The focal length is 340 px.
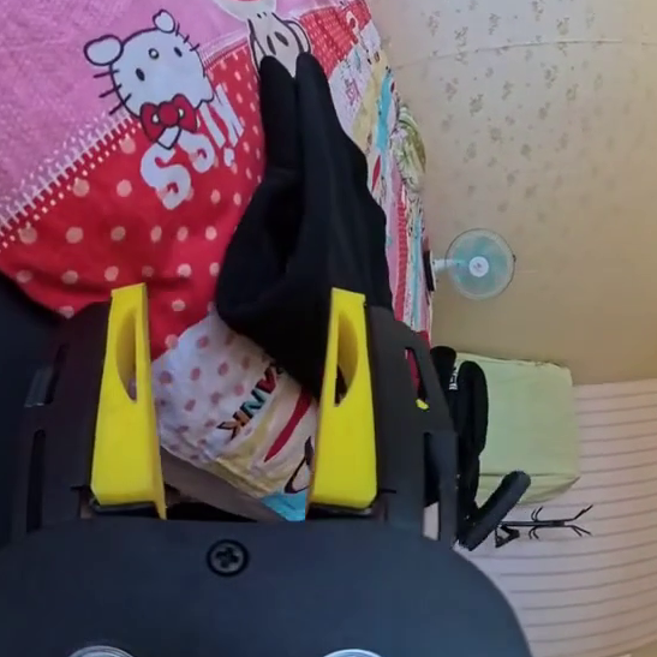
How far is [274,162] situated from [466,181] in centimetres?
163.0

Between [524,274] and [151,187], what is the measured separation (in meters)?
2.16

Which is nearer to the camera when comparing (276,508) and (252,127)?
(252,127)

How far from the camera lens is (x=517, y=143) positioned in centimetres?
134.6

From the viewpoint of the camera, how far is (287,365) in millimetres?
245

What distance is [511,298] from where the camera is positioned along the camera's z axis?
2.02 m

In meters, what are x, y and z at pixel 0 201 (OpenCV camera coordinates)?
(-0.123, -0.048, 0.081)

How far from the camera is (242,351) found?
0.21m

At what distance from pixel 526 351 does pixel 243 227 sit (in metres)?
2.64

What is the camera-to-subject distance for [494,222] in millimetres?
1686

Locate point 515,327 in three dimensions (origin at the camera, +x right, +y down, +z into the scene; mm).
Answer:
(1290, 14, 2193)

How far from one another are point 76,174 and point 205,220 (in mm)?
75

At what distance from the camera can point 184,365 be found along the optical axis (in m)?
0.17

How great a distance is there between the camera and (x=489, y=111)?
1268 millimetres

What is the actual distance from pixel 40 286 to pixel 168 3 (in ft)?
0.59

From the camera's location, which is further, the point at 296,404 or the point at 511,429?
the point at 511,429

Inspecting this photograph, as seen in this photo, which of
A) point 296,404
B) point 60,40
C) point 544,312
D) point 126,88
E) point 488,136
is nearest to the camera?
point 60,40

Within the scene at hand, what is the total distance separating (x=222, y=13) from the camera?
0.610 feet

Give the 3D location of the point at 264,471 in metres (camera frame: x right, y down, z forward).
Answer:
(-0.050, 0.124, 0.277)

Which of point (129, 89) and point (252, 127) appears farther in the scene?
point (252, 127)

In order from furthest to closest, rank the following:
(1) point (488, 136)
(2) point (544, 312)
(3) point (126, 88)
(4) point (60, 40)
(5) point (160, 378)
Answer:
(2) point (544, 312) > (1) point (488, 136) > (5) point (160, 378) > (3) point (126, 88) > (4) point (60, 40)

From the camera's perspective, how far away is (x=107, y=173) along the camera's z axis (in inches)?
4.38
